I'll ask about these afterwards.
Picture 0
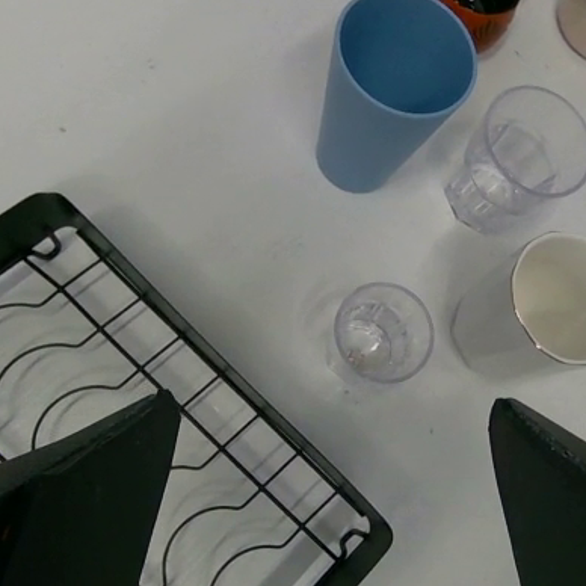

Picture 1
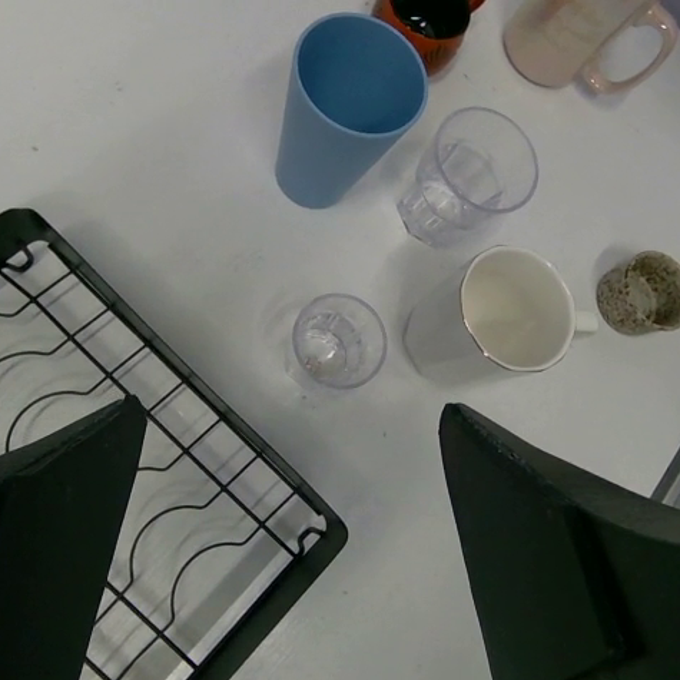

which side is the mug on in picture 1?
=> right
